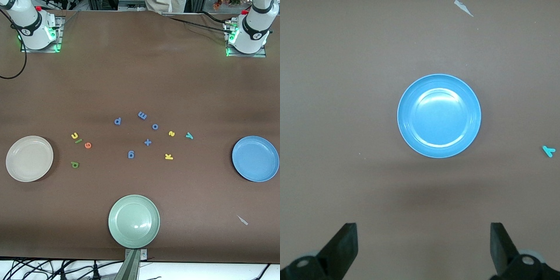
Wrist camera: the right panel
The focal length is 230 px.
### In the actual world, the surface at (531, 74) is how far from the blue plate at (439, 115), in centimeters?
24.2 cm

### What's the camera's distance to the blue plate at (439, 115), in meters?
0.547 m

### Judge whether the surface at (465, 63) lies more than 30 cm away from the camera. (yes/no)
yes

